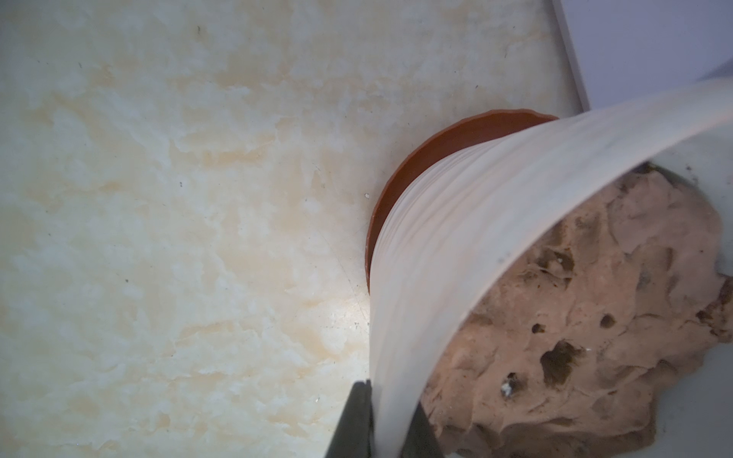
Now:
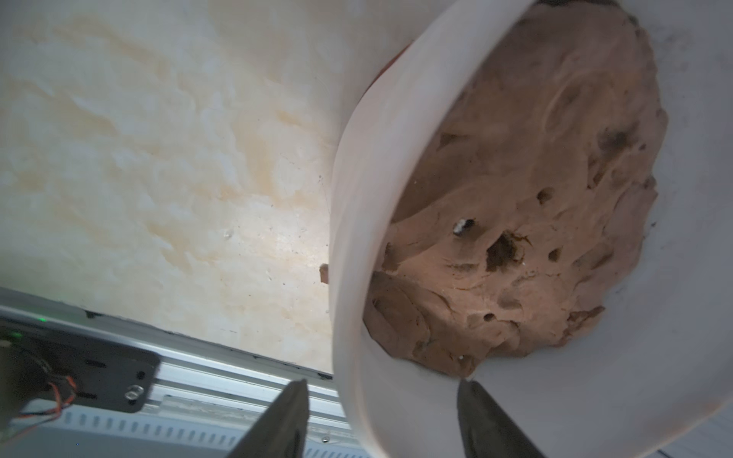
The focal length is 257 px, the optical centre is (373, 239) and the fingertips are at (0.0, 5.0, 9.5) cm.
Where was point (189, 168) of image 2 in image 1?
[272, 371]
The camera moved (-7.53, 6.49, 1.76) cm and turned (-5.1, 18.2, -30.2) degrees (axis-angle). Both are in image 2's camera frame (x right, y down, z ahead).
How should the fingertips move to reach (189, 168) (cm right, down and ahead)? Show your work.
Match in image 1: (272, 371)
Lens distortion: small, but non-square pixels can throw off triangulation
Depth ≈ 19.1 cm
Right of the camera ≈ -13.8 cm
Down from the camera ≈ -5.0 cm
Offset = (right, down, depth) − fingertips = (-13.8, -5.0, 19.1) − (0.0, 5.0, 9.5) = (-13.8, -10.0, 9.6) cm
Between the fingers? no
